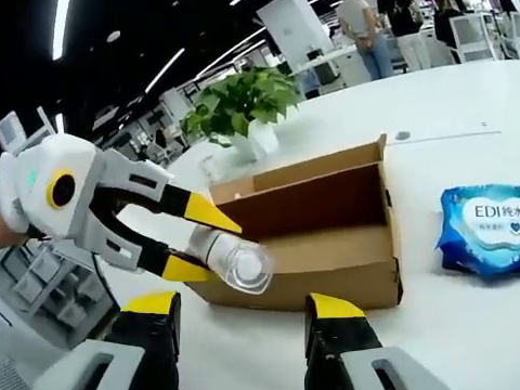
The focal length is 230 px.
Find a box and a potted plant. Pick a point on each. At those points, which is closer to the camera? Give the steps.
Box: at (321, 211), depth ≈ 33.8 cm
Potted plant: at (236, 109), depth ≈ 64.4 cm
Compare the depths: 33.8 < 64.4
Closer: box
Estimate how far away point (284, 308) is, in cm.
25.9
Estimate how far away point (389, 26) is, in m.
1.76
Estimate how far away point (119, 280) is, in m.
0.60
